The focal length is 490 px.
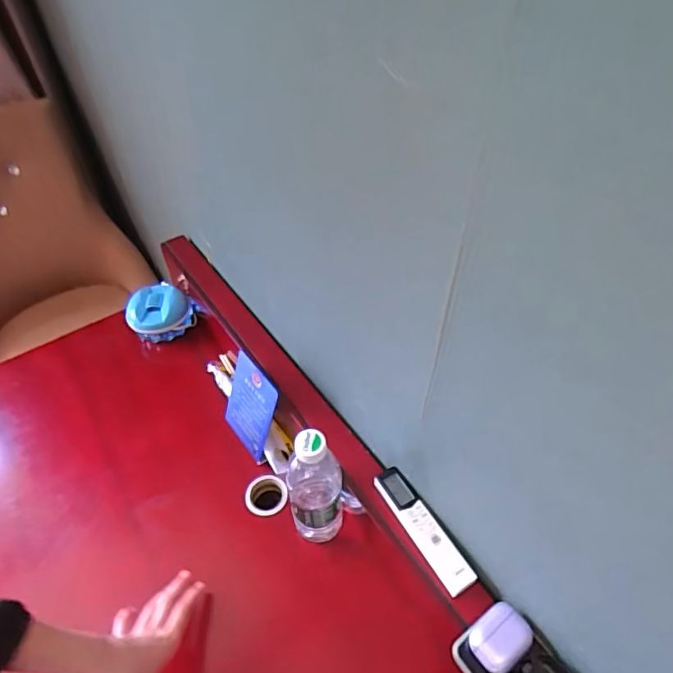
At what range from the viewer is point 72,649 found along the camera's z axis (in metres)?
0.440

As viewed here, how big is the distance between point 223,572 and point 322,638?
157 mm

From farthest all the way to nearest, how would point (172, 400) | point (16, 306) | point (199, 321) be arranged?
1. point (16, 306)
2. point (199, 321)
3. point (172, 400)

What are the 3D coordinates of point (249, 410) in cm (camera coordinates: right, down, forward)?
(-12.9, 10.9, 72.2)

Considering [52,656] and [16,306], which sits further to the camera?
[16,306]

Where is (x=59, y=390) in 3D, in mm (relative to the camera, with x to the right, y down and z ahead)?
(-476, 92, 843)

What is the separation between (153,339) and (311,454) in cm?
50.6

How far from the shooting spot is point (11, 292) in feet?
4.479

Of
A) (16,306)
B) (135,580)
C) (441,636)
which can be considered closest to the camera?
(441,636)

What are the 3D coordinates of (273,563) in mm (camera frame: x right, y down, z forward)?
(-86, 310, 670)

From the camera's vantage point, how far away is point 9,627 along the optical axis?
415 millimetres

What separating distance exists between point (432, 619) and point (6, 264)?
1359 mm

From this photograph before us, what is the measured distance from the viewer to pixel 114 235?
1375mm

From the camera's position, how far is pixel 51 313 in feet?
4.657

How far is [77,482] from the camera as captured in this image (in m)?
0.735

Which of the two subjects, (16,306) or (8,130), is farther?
(16,306)

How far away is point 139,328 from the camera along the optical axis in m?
0.867

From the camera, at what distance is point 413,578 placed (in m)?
0.626

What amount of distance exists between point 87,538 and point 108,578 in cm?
6.5

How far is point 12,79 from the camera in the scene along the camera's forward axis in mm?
1183

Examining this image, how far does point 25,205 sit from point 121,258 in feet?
0.850

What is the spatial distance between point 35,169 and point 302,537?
117.0cm

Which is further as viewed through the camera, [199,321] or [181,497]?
[199,321]
